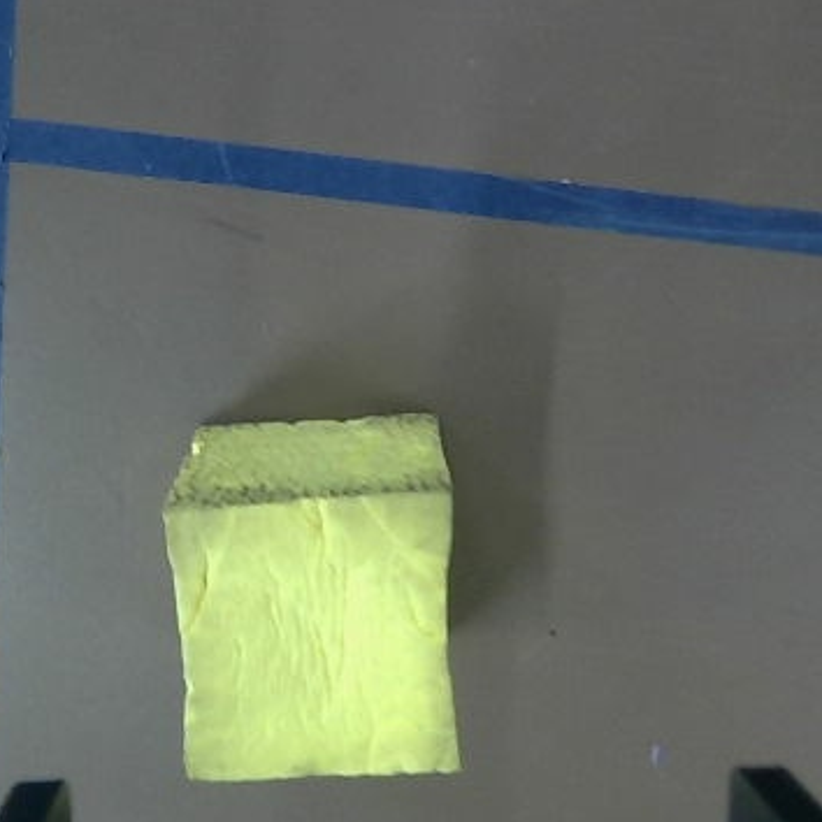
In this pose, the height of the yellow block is 2.4 inches.
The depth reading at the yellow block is 8.3 inches.
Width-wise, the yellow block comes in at 2.1 inches.
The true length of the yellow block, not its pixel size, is 3.1 inches.
